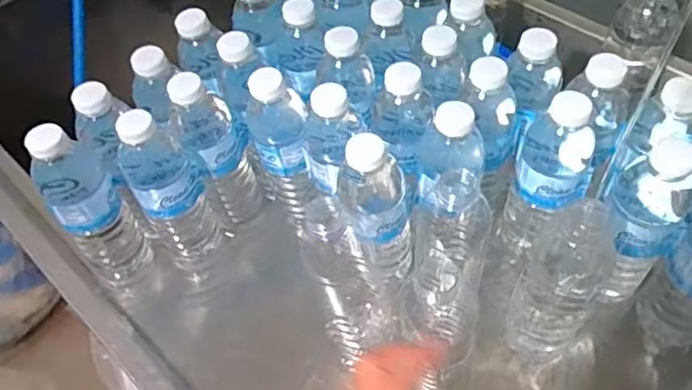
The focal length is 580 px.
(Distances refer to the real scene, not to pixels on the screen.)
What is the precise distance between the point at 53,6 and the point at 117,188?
730mm

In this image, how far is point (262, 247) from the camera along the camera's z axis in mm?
663

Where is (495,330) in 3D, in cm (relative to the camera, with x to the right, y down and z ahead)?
(14.6, 13.2, 56.5)

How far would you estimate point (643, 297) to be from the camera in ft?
1.827

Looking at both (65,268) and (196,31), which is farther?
(65,268)

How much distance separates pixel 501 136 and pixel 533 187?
59 mm

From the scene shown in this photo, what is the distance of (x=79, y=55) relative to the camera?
107.1cm

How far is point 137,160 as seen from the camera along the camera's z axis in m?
0.553

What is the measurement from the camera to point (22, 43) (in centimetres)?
108.5

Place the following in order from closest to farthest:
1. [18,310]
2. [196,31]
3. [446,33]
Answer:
[446,33] → [196,31] → [18,310]

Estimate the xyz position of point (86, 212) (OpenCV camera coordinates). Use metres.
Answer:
(-0.241, 0.016, 0.540)

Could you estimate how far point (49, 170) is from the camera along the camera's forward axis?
0.522m

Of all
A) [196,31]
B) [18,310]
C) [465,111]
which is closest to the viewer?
[465,111]

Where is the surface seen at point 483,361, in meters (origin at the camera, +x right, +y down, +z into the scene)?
(0.132, 0.159, 0.553)

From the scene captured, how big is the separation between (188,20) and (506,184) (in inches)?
14.04

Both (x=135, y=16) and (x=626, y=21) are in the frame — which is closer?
(x=626, y=21)

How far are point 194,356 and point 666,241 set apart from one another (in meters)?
0.451

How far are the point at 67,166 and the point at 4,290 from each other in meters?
1.060

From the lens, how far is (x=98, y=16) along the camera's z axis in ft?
3.483

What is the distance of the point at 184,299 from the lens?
629 mm

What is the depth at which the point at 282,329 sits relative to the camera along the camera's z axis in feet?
1.951

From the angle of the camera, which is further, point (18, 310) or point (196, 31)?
point (18, 310)

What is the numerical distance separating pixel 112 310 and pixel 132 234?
0.294 ft
